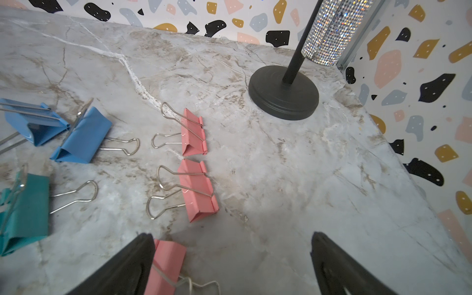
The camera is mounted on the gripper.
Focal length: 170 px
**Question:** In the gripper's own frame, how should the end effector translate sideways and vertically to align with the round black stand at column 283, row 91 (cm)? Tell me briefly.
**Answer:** It's 7.2 cm to the right and 4.7 cm up.

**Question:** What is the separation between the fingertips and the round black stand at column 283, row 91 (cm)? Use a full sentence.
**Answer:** The separation between the fingertips and the round black stand at column 283, row 91 measures 20.6 cm.

